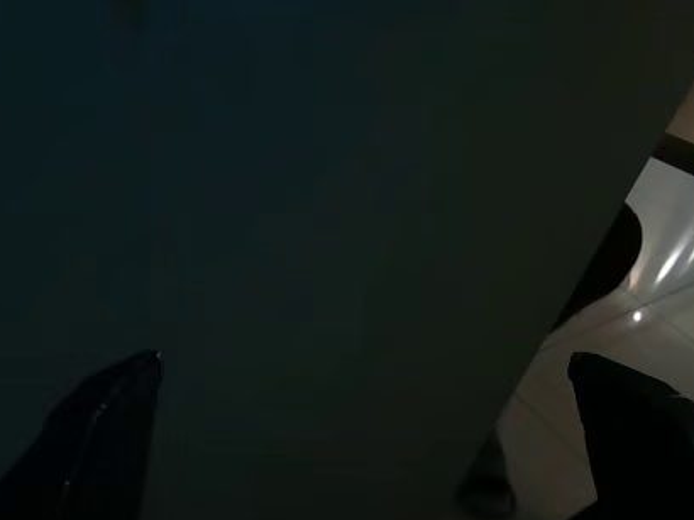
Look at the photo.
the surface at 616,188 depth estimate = 17.3 inches
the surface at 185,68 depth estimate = 8.1 inches
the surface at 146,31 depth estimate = 7.5 inches
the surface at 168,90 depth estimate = 8.2 inches
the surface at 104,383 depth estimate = 3.5 inches
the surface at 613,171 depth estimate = 16.6 inches
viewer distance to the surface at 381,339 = 14.8 inches
